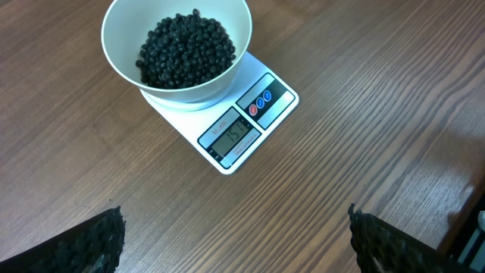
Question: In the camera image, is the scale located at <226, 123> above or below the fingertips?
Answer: above

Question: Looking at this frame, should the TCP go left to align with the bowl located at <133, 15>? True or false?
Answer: true

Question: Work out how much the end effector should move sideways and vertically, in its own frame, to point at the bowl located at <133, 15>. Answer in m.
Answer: left: 0.137, up: 0.074

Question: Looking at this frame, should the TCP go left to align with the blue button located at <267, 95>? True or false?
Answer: false

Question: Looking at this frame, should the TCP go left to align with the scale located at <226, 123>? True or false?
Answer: true

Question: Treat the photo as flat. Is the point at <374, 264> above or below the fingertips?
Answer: below

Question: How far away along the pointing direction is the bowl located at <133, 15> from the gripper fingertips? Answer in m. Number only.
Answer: 0.270

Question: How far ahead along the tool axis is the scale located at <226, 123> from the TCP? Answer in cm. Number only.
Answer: 22.9

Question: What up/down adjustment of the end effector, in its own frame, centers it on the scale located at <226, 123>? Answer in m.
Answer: down: 0.055

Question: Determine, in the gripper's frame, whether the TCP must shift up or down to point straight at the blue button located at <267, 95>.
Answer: down

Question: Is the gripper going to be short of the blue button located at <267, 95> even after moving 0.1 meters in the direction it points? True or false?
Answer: true

